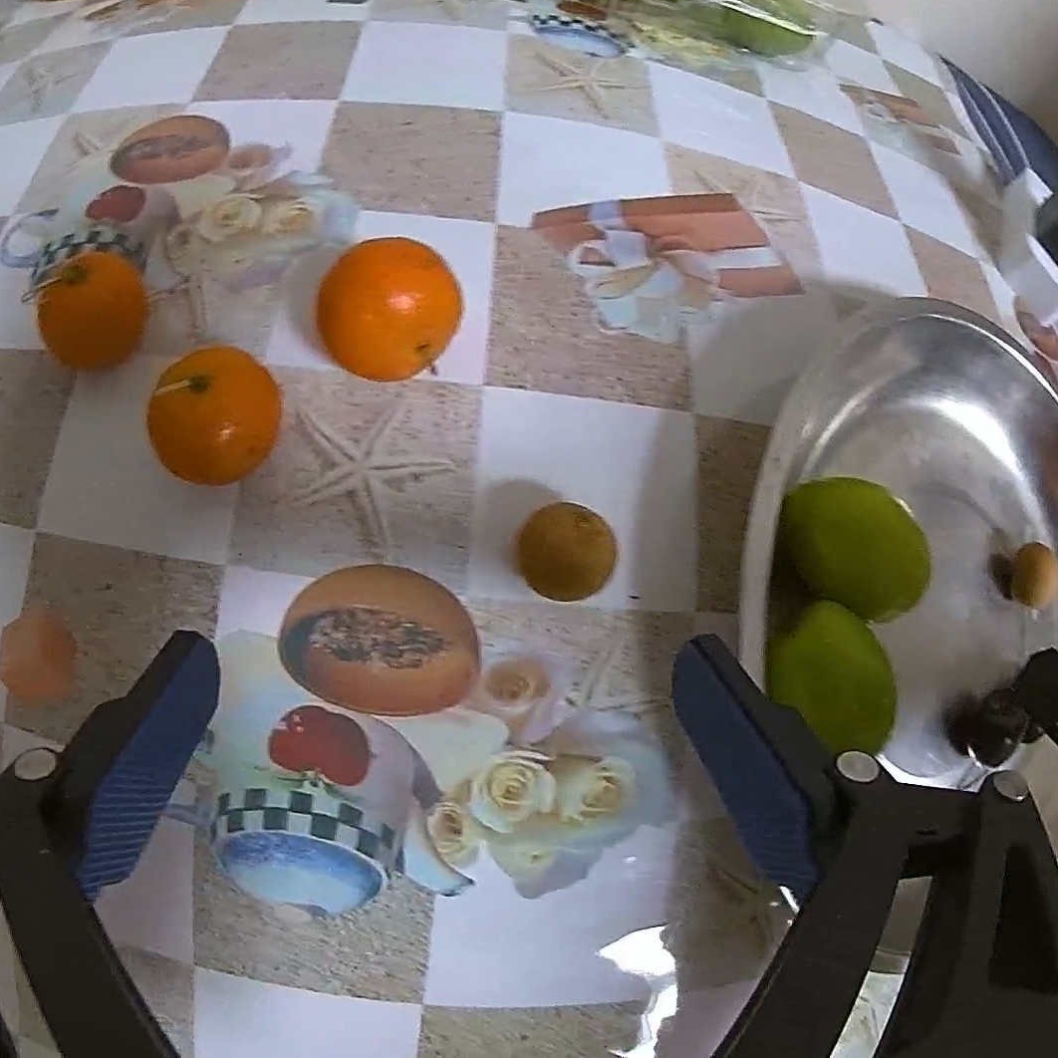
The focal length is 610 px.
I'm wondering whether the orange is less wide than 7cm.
Yes

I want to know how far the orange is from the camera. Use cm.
About 14.8cm

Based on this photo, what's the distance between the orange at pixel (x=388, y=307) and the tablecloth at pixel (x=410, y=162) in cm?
About 9.0cm

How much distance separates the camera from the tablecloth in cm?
About 20.3cm

